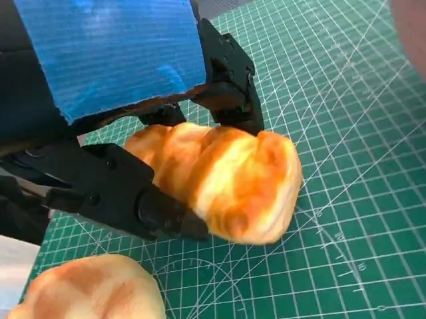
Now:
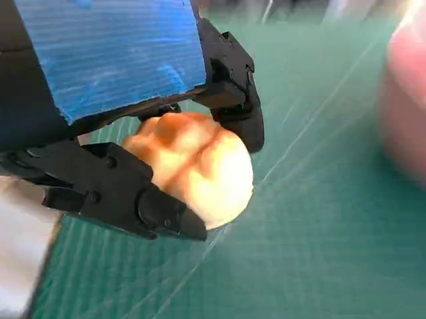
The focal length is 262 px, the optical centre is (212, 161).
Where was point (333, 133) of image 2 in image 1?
[354, 119]
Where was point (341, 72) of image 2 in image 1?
[358, 28]
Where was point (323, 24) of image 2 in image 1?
out of view
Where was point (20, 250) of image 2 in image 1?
out of view
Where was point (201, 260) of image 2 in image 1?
out of view
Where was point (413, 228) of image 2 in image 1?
out of view
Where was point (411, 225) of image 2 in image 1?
out of view
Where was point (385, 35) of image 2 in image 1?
out of view
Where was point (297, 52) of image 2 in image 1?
[293, 27]
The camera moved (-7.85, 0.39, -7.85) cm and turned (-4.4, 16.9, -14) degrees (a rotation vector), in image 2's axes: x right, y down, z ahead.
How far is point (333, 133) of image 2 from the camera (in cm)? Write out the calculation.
Same point in image 1: (354, 119)
Lens distortion: small
With the camera's turn undone = (354, 119) rotated by (4.4, -16.9, 14) degrees = (274, 127)
Parallax in x = 274 - 333 = -59 px
Pixels from centre = 274 - 212 = 62 px
Depth = (focal length × move right - pixels from centre × move ahead) / parallax = (262 × (-7.85) - 62 × (-7.85)) / (-59) = (-2056.7 - (-486.7)) / (-59) = -1570 / (-59) = 26.6 cm
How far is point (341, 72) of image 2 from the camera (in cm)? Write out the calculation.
Same point in image 1: (358, 28)
Lens distortion: small
With the camera's turn undone = (358, 28) rotated by (4.4, -16.9, 14) degrees = (299, 48)
Parallax in x = 299 - 341 = -42 px
Pixels from centre = 299 - 212 = 87 px
Depth = (focal length × move right - pixels from centre × move ahead) / parallax = (262 × (-7.85) - 87 × (-7.85)) / (-42) = (-2056.7 - (-682.95)) / (-42) = -1373.75 / (-42) = 32.7 cm
